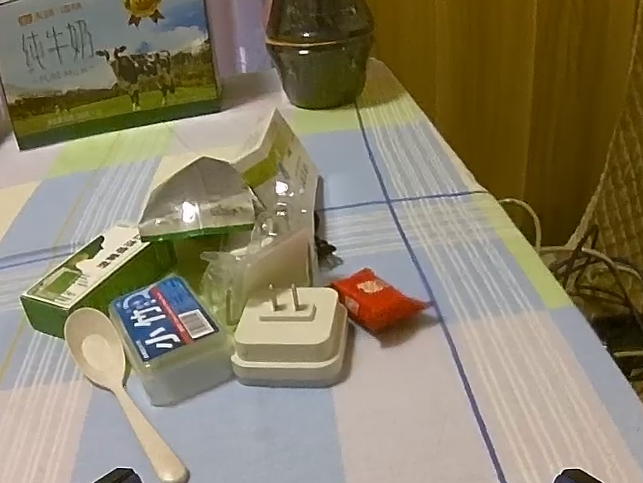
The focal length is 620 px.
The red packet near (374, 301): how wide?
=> It measures about 3.2 cm.
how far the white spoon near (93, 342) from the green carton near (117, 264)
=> Around 6.6 cm, point to point.
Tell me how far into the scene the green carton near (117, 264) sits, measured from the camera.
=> The green carton near (117, 264) sits about 42.0 cm away.
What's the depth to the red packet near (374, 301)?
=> That's 37.3 cm.
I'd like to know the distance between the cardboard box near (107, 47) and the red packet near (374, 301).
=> Straight line: 51.9 cm.
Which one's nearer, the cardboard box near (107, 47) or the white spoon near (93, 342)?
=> The white spoon is nearer.
